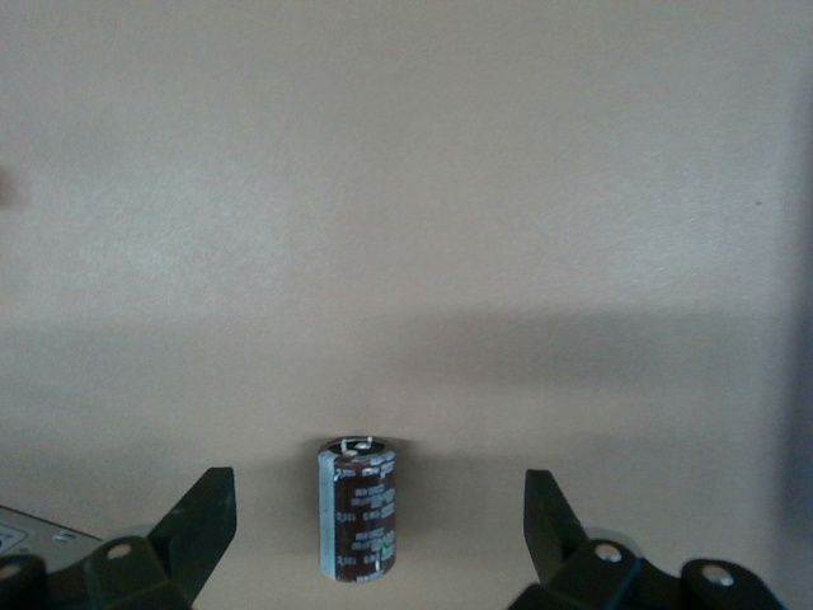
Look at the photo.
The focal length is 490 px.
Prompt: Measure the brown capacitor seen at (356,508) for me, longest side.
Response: 53 mm.

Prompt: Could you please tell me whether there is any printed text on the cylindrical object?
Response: Yes, there is printed text on the side of the cylindrical object.

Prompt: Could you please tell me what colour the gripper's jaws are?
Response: Black

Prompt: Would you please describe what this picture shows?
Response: A cylindrical capacitor with printing on its side lies on a plain, pale surface between the two open jaws of a gripper.

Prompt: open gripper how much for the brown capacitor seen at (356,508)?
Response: 28 mm.

